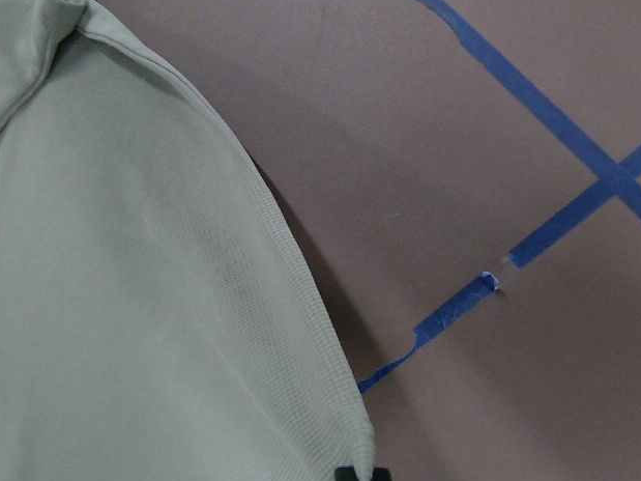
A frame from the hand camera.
deeper of the point at x=51, y=443 and the point at x=551, y=114 ... The point at x=51, y=443
the point at x=20, y=63/the point at x=620, y=312 farther from lens ... The point at x=20, y=63
depth at the point at x=166, y=454 ... 10.8 inches
the point at x=87, y=404 distance from viewpoint ... 12.3 inches
the point at x=600, y=469 depth from viewpoint ... 8.4 inches
